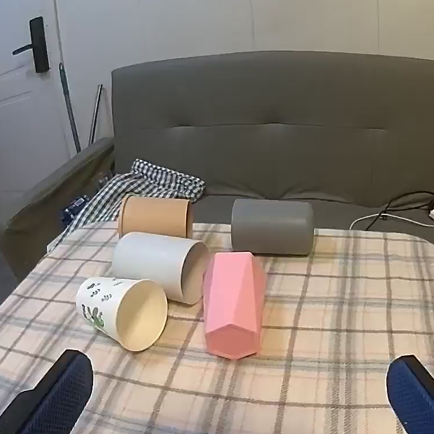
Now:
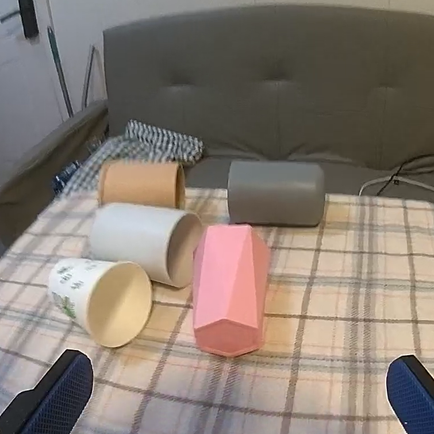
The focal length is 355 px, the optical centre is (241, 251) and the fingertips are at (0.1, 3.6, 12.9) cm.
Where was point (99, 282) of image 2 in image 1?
[125, 295]
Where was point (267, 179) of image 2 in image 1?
[264, 215]
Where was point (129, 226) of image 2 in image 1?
[147, 251]
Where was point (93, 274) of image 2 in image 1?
[120, 288]
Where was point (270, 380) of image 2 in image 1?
[267, 378]
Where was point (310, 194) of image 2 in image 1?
[301, 228]
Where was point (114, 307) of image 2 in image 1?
[136, 318]
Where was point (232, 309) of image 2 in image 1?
[237, 317]
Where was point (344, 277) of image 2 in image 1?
[330, 297]
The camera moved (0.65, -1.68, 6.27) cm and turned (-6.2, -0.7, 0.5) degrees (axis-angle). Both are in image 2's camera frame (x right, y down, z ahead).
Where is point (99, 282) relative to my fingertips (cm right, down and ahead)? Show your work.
In image 1: (125, 295)
Lens distortion: too large to triangulate
Depth ≈ 25.3 cm
Right of the camera ≈ -10.8 cm
Down from the camera ≈ 2.3 cm
From the fingertips = (right, down, depth) - fingertips = (-10.8, 2.3, 25.3) - (0.1, 3.6, 12.9) = (-10.9, -1.3, 12.4) cm
Would the fingertips close on that exact spot? no
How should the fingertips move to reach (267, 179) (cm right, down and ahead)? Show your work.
In image 1: (264, 215)
Lens distortion: small
Without the rotation = (264, 215) rotated by (6.2, 0.7, -0.5) degrees = (268, 175)
Disparity in y = 175 - 179 = -4 px, too small to triangulate
Depth ≈ 36.5 cm
Right of the camera ≈ 2.7 cm
Down from the camera ≈ -7.6 cm
From the fingertips = (right, down, depth) - fingertips = (2.7, -7.6, 36.5) - (0.1, 3.6, 12.9) = (2.6, -11.2, 23.6) cm
Would the fingertips close on that exact spot? no
